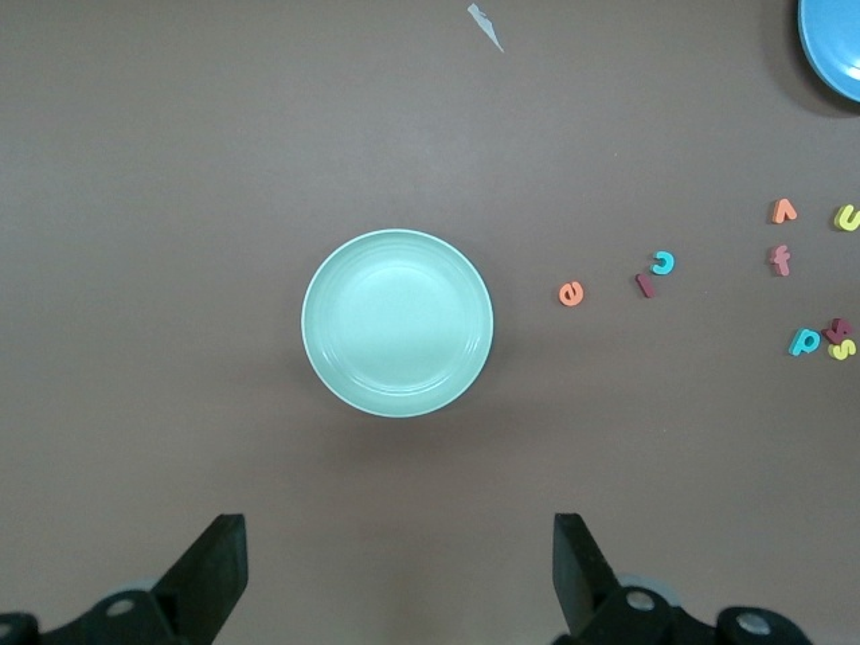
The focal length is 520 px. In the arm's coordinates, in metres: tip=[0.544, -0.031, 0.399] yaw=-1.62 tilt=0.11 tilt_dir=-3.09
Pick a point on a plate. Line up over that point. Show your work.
Plate: at (398, 308)
Spot straight below the gripper: (420, 313)
Error right in the image ≈ -0.022 m
Error up in the image ≈ 0.006 m
Image right, in the arm's axes = (cos(yaw), sin(yaw)) = (cos(-1.62), sin(-1.62)) = (-0.049, -0.999)
Image up, in the arm's axes = (-sin(yaw), cos(yaw)) = (0.999, -0.049)
Move = error right × image right + error up × image up = -0.022 × (-0.049, -0.999) + 0.006 × (0.999, -0.049) = (0.007, 0.022) m
Goal = tip + move = (0.544, -0.031) + (0.007, 0.022) = (0.551, -0.009) m
Length of the move = √(0.007² + 0.022²) = 0.023 m
Lined up already (within 0.02 m)? 0.023 ≥ 0.02, so no
